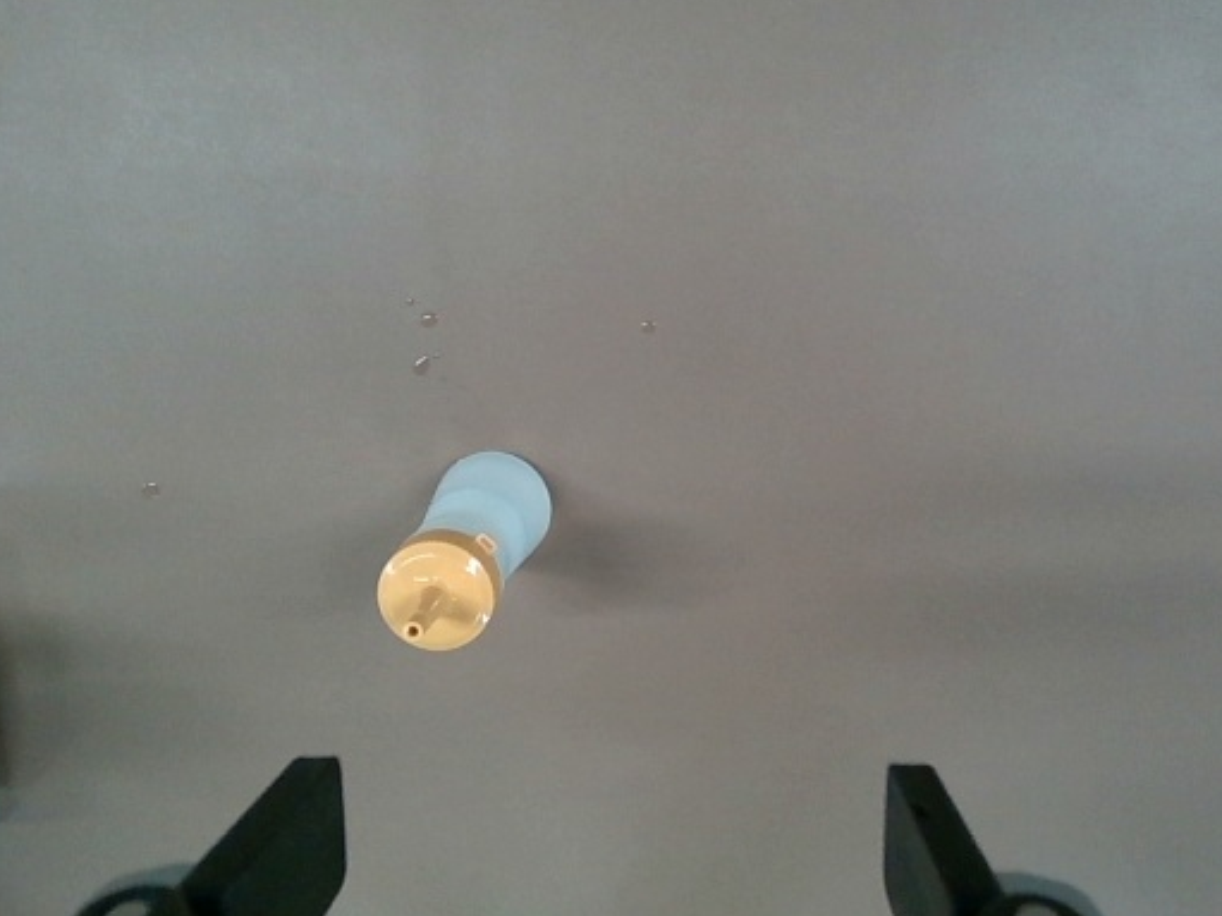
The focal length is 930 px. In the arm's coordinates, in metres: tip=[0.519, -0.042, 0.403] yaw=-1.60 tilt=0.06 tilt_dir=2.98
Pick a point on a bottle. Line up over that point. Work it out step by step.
Bottle: at (445, 575)
Going straight down, the gripper lands at: (663, 428)
Offset right in the image ≈ -0.096 m
Offset up in the image ≈ -0.041 m
Image right, in the arm's axes = (cos(yaw), sin(yaw)) = (cos(-1.60), sin(-1.60)) = (-0.029, -1.000)
Image up, in the arm's axes = (-sin(yaw), cos(yaw)) = (1.000, -0.029)
Move = offset right × image right + offset up × image up = -0.096 × (-0.029, -1.000) + (-0.041) × (1.000, -0.029) = (-0.038, 0.097) m
Target = tip + move = (0.519, -0.042) + (-0.038, 0.097) = (0.481, 0.055) m
Length of the move = √((-0.038)² + 0.097²) = 0.104 m
Lined up to begin with (within 0.02 m)? 0.104 ≥ 0.02, so no
